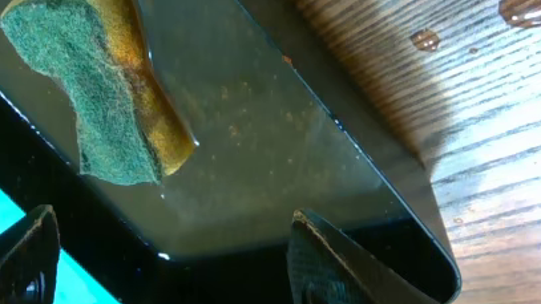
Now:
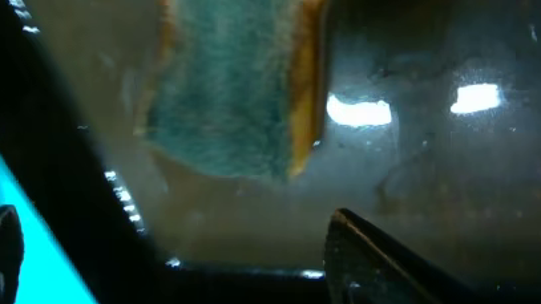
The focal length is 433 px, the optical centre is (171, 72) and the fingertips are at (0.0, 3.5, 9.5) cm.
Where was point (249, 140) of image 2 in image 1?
[131, 158]
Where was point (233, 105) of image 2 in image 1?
[109, 139]
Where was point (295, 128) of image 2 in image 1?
[156, 143]
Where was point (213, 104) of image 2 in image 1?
[96, 141]
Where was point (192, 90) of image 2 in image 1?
[88, 136]
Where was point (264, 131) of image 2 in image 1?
[135, 150]
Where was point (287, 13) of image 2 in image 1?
[119, 78]
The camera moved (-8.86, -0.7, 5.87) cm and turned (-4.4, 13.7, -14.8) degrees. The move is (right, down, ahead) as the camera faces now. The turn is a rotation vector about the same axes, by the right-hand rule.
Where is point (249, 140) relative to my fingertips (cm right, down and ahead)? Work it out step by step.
Same point in image 1: (131, 158)
Lens distortion: small
Corrected for the turn = (131, 158) rotated by (4.4, -13.7, 14.8) degrees = (6, 101)
Shift in x = 6 − 249 = -243 px
Pixels from centre = 6 − 171 = -165 px
Depth = (focal length × move right − pixels from centre × move ahead) / shift = (433 × (-8.86) − (-165) × 5.87) / (-243) = (-3836.38 − (-968.55)) / (-243) = -2867.83 / (-243) = 11.8 cm
Right of the camera = (x − centre x) × depth / focal length = (249 − 171) × 11.8 / 433 = 2.1 cm
Down from the camera = (y − centre y) × depth / focal length = (140 − 72) × 11.8 / 433 = 1.9 cm
From the fingertips = (right, down, depth) − fingertips = (2.1, 1.9, 11.8) − (0.0, 3.5, 9.5) = (2.1, -1.6, 2.3) cm
Between the fingers? no
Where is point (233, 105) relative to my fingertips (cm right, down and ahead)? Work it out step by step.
Same point in image 1: (109, 139)
Lens distortion: small
Corrected for the turn = (109, 139) rotated by (4.4, -13.7, 14.8) degrees = (-13, 76)
Shift in x = -13 − 233 = -246 px
Pixels from centre = -13 − 171 = -184 px
Depth = (focal length × move right − pixels from centre × move ahead) / shift = (433 × (-8.86) − (-184) × 5.87) / (-246) = (-3836.38 − (-1080.08)) / (-246) = -2756.3 / (-246) = 11.2 cm
Right of the camera = (x − centre x) × depth / focal length = (233 − 171) × 11.2 / 433 = 1.6 cm
Down from the camera = (y − centre y) × depth / focal length = (105 − 72) × 11.2 / 433 = 0.9 cm
From the fingertips = (right, down, depth) − fingertips = (1.6, 0.9, 11.2) − (0.0, 3.5, 9.5) = (1.6, -2.6, 1.7) cm
Between the fingers? no
